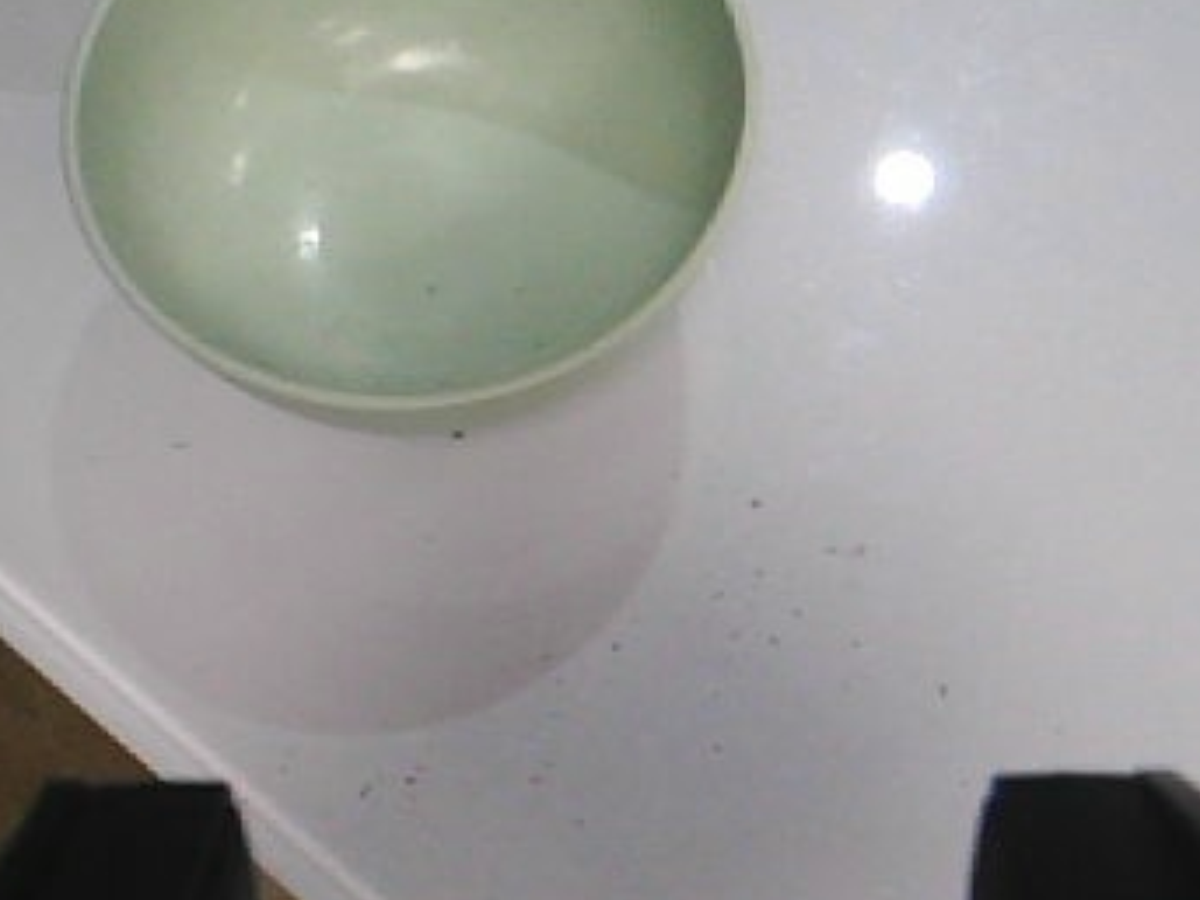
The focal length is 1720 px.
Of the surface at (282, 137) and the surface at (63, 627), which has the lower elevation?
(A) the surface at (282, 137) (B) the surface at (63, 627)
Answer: (B)
